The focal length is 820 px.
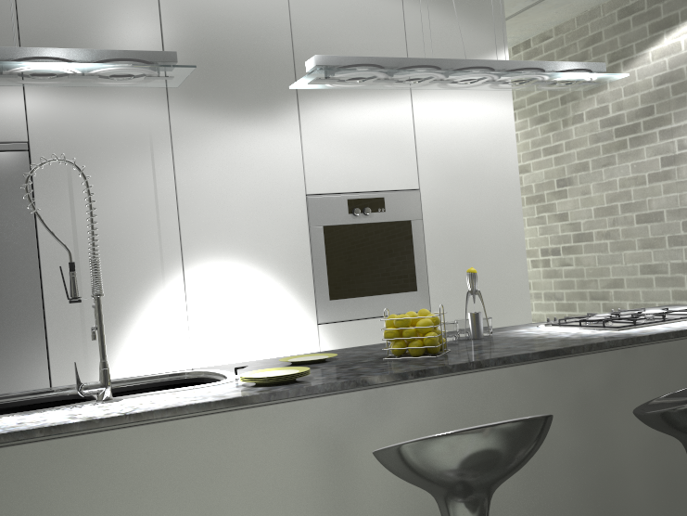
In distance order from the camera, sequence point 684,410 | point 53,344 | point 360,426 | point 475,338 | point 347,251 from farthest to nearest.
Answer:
point 347,251 → point 53,344 → point 475,338 → point 360,426 → point 684,410

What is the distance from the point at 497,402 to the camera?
2.61m

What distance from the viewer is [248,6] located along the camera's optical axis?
4.35m

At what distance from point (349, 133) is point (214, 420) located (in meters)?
2.60

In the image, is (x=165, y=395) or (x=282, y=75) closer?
(x=165, y=395)

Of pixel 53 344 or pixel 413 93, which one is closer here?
pixel 53 344

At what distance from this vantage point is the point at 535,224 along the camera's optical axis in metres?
6.66

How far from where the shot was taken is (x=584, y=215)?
6.12m

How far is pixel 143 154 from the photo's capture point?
4.09 m

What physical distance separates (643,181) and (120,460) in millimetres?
4430

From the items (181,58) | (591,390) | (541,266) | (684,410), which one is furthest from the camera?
(541,266)

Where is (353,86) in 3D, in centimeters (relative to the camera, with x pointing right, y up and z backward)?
(4, 69, -335)

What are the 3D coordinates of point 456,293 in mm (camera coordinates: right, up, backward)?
(659, -208, -4782)

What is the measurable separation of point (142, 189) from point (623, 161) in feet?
11.1

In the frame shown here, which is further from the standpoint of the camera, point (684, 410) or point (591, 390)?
point (591, 390)

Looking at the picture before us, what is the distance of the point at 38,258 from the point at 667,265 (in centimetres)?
389

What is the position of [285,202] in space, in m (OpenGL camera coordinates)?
(-0.31, 0.29, -4.38)

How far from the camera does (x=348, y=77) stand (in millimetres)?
3181

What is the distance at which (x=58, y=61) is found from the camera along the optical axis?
2763mm

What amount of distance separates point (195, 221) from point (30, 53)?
1571 millimetres

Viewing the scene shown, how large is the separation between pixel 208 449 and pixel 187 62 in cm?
252

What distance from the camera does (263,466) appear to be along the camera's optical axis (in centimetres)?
229

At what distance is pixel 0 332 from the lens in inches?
148
